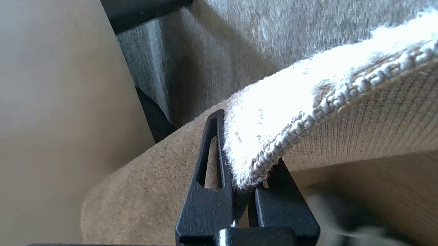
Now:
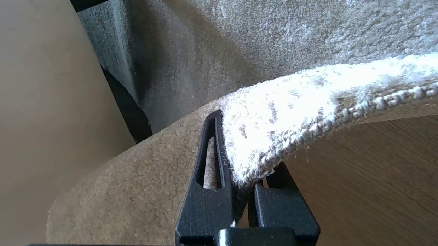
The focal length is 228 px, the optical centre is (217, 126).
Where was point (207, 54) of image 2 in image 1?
[244, 76]
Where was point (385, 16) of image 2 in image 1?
out of view
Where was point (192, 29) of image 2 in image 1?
[229, 51]
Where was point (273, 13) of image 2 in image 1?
[323, 35]
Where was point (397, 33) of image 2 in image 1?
out of view
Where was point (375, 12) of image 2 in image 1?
out of view
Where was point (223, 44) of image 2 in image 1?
[263, 66]
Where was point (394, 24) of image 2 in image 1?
out of view
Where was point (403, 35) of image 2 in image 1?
out of view
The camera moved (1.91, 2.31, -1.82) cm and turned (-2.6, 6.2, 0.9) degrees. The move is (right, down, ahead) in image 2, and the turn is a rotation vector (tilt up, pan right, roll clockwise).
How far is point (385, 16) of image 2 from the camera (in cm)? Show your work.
Same point in image 1: out of view, so can't triangulate
Depth by eye ≈ 19.6 cm
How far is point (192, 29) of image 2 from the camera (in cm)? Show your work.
Same point in image 1: (229, 51)
Lens distortion: small
Without the rotation = (229, 51) rotated by (2.6, -6.2, -0.9) degrees = (203, 39)
Disparity in x = 203 − 192 = 11 px
Pixels from centre = 203 − 217 = -14 px
Depth = (focal length × move right − pixels from centre × move ahead) ÷ disparity = (228 × 1.91 − (-14) × (-1.82)) ÷ 11 = (435.48 − 25.48) ÷ 11 = 410 ÷ 11 = 37.3 cm
